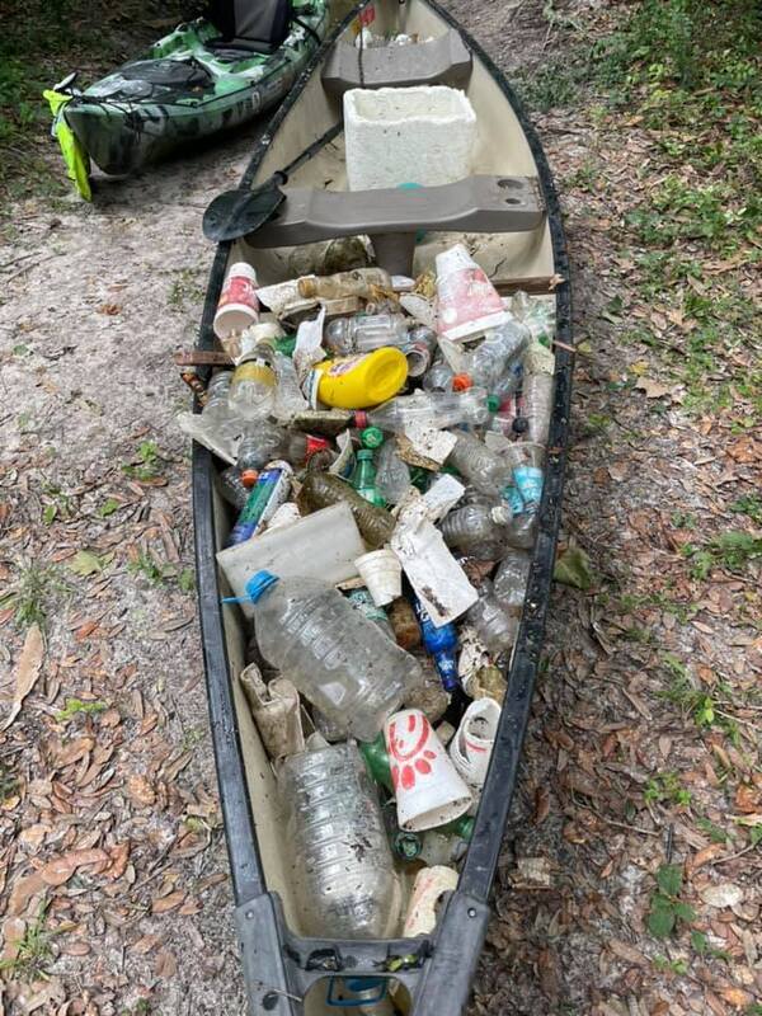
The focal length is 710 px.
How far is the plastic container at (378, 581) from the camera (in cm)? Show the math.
Edges: (369, 552), (397, 599)
Actual size ~ 17.6 cm
Apparent size = sqrt((397 - 369)**2 + (599 - 552)**2) = 55 px
Depth = focal length * actual size / apparent size = 710 * 17.6 / 55 = 227.2 cm
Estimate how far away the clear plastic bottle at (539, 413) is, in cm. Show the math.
Edges: (538, 372), (535, 444)
Actual size ~ 28.5 cm
Apparent size = sqrt((538 - 535)**2 + (444 - 372)**2) = 72 px
Depth = focal length * actual size / apparent size = 710 * 28.5 / 72 = 281.0 cm
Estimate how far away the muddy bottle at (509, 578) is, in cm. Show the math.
Edges: (521, 551), (511, 613)
Actual size ~ 21.2 cm
Apparent size = sqrt((521 - 511)**2 + (613 - 551)**2) = 63 px
Depth = focal length * actual size / apparent size = 710 * 21.2 / 63 = 238.9 cm
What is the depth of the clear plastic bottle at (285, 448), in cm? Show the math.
Edges: (239, 473), (330, 442)
Actual size ~ 35.4 cm
Apparent size = sqrt((330 - 239)**2 + (473 - 442)**2) = 96 px
Depth = focal length * actual size / apparent size = 710 * 35.4 / 96 = 261.8 cm
